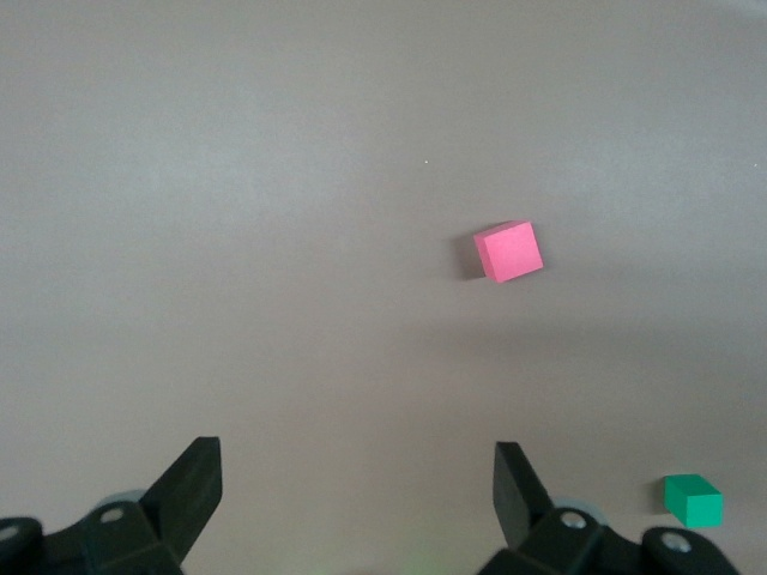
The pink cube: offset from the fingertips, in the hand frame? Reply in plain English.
I'd say 0.158 m right, 0.073 m up and 0.405 m forward.
